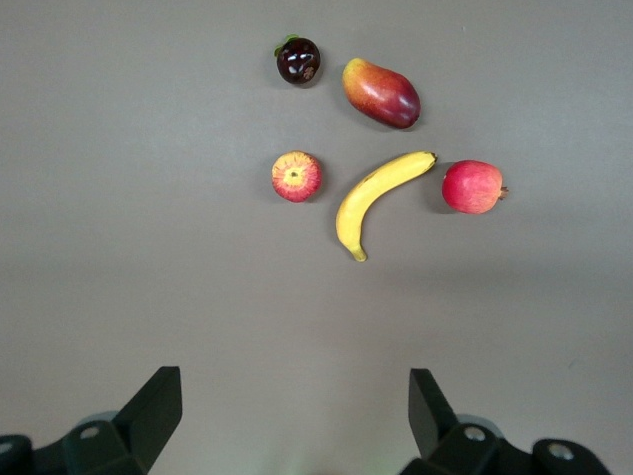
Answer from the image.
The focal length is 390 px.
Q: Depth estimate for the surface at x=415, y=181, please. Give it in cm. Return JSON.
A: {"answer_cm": 58.6}
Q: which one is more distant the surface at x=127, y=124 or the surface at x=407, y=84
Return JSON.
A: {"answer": "surface at x=127, y=124"}
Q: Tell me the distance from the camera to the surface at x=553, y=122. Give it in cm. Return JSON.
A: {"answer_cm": 55.3}
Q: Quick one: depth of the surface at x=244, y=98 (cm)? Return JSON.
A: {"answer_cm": 58.6}
